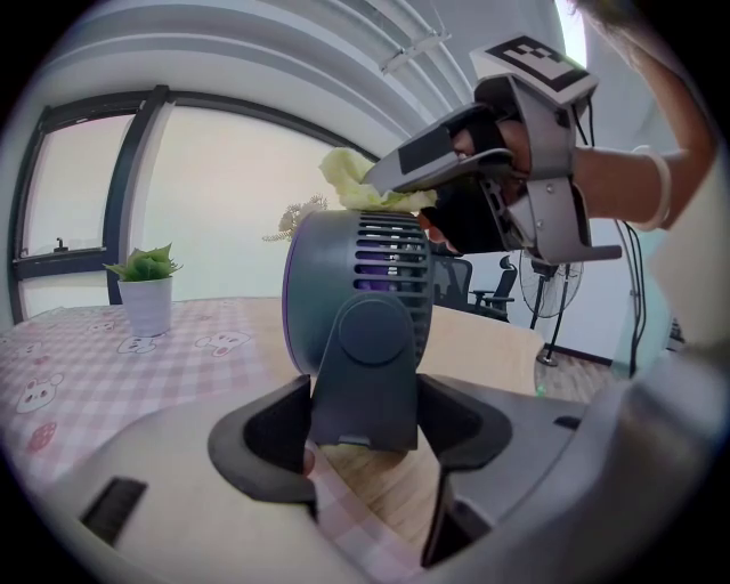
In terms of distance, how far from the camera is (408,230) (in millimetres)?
96

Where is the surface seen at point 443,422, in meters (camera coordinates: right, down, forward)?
(0.039, 0.066, 0.069)

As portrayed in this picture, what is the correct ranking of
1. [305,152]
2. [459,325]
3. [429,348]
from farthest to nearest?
[305,152] → [459,325] → [429,348]

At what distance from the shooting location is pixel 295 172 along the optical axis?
0.907 meters

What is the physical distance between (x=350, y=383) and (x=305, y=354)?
0.038 metres

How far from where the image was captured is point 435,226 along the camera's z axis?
0.137 m

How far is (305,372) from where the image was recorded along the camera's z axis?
0.354 feet

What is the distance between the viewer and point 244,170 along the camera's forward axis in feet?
2.346

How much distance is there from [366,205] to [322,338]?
0.317ft

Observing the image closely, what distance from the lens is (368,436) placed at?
0.279 ft

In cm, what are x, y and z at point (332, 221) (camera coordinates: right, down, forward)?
(-2.0, -4.3, 10.1)

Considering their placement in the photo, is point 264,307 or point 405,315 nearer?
point 405,315

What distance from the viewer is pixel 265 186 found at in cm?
81.2

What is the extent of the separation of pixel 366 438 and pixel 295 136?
139.7 cm

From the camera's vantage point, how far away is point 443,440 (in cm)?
6.8

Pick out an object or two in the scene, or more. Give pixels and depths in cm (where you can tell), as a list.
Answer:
- small dark grey fan [362,293]
- cloth [348,179]: 12.1 cm

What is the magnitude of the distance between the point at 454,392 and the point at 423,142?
0.142 metres

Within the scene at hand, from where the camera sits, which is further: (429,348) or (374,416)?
(429,348)
